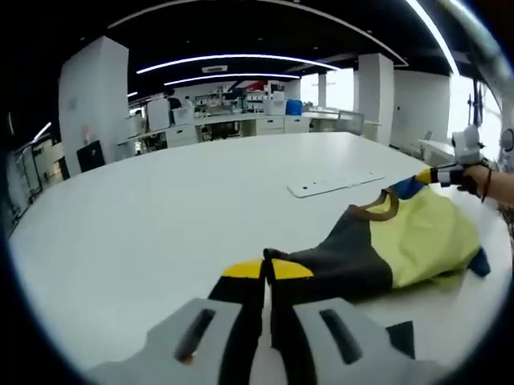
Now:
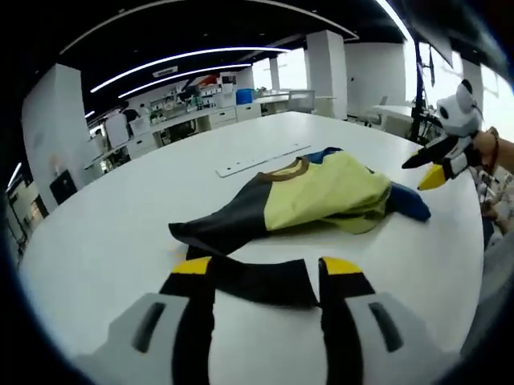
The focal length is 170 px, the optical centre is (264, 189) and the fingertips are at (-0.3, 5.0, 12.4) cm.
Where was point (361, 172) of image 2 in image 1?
[467, 221]
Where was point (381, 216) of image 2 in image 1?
[463, 271]
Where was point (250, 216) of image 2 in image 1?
[371, 266]
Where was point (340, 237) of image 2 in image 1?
[435, 295]
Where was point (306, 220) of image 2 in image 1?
[426, 277]
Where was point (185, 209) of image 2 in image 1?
[254, 227]
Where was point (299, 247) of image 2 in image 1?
[409, 308]
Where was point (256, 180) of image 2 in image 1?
[349, 214]
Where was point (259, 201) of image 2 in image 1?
[367, 245]
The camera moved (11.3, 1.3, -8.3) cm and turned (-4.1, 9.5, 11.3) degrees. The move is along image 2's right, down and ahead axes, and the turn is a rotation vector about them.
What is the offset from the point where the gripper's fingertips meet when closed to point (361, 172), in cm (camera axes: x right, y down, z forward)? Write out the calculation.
Same point in image 1: (467, 221)
Lens distortion: too large to triangulate
Depth by eye ≈ 21.7 cm
Right of the camera ≈ 14.1 cm
Down from the camera ≈ -2.4 cm
Offset = (right, down, depth) - fingertips = (14.1, -2.4, 21.7) - (-0.3, 5.0, 12.4) = (14.4, -7.4, 9.3) cm
Would closing now pinch that exact spot? no
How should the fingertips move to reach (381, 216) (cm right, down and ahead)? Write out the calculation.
Same point in image 1: (463, 271)
Lens distortion: too large to triangulate
Depth by eye ≈ 22.1 cm
Right of the camera ≈ 18.5 cm
Down from the camera ≈ 4.3 cm
Offset = (right, down, depth) - fingertips = (18.5, 4.3, 22.1) - (-0.3, 5.0, 12.4) = (18.8, -0.7, 9.7) cm
Would closing now pinch that exact spot? no
